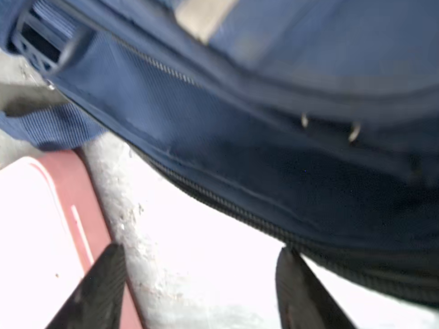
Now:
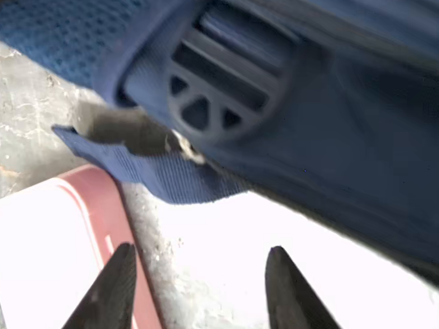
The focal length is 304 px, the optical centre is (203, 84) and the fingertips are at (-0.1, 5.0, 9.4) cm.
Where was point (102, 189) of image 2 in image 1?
[71, 168]
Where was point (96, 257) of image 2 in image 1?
[63, 224]
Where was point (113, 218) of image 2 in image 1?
[80, 192]
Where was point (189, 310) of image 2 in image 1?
[151, 272]
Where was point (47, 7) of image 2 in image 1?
out of view
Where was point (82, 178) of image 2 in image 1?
[51, 157]
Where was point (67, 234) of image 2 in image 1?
[37, 206]
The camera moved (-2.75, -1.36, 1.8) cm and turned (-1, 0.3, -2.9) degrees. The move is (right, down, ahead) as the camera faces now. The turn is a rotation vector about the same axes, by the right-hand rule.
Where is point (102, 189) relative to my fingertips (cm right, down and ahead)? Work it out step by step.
In image 1: (71, 168)
Lens distortion: small
Corrected for the turn = (71, 168) rotated by (1, -0.3, 2.9) degrees = (66, 156)
Shift in x = 66 − 102 = -36 px
Pixels from centre = 66 − 203 = -137 px
Depth = (focal length × move right − pixels from centre × move ahead) ÷ shift = (304 × (-2.75) − (-137) × 1.8) ÷ (-36) = (-836 − (-246.6)) ÷ (-36) = -589.4 ÷ (-36) = 16.4 cm
Right of the camera ≈ -5.4 cm
Down from the camera ≈ 5.3 cm
From the fingertips = (right, down, depth) − fingertips = (-5.4, 5.3, 16.4) − (-0.1, 5.0, 9.4) = (-5.3, 0.3, 7.0) cm
Would closing now pinch that exact spot? no
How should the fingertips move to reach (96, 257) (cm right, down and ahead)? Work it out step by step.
In image 1: (63, 224)
Lens distortion: small
Corrected for the turn = (63, 224) rotated by (1, -0.3, 2.9) degrees = (55, 211)
Shift in y = 211 − 257 = -46 px
Pixels from centre = 211 − 84 = 127 px
Depth = (focal length × move down − pixels from centre × move ahead) ÷ shift = (304 × (-1.36) − 127 × 1.8) ÷ (-46) = (-413.44 − 228.6) ÷ (-46) = -642.04 ÷ (-46) = 14.0 cm
Right of the camera ≈ -4.9 cm
Down from the camera ≈ 7.5 cm
From the fingertips = (right, down, depth) − fingertips = (-4.9, 7.5, 14.0) − (-0.1, 5.0, 9.4) = (-4.8, 2.5, 4.6) cm
Would closing now pinch that exact spot? no
